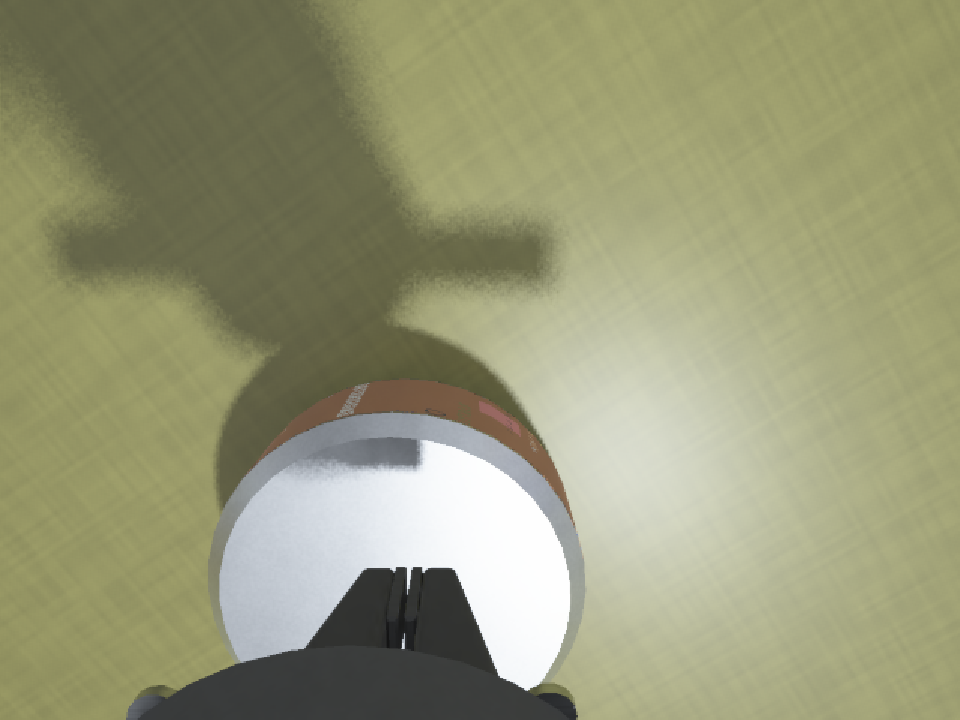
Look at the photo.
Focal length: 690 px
Q1. How far are the fingers' ends from the spot at pixel (54, 717)? [metres] Leave out the unit.
A1. 0.153

Q2. How much should the claw move across and up or down to aim at the can? [metres] Leave out the unit. Count right and up as positive.
A2. (-0.004, +0.000)

Q3. Please report the distance between the lens and the can. [metres] Leave out the unit.
A3. 0.146

Q4. Is the spot at pixel (206, 63) beyond where the jaws end up after a 0.2 meters advance along their pointing direction?
A4. no

Q5. what move, relative to the hand itself, reaches the spot at pixel (137, 177)
[metres] Leave out the unit. Positive means right and up and forward.
A5. (-0.068, +0.069, +0.065)

Q6. Could you tell me the side and height adjustment to line the gripper up with the spot at pixel (206, 63)? [metres] Leave out the unit. Positive means right and up.
A6. (-0.050, +0.095)

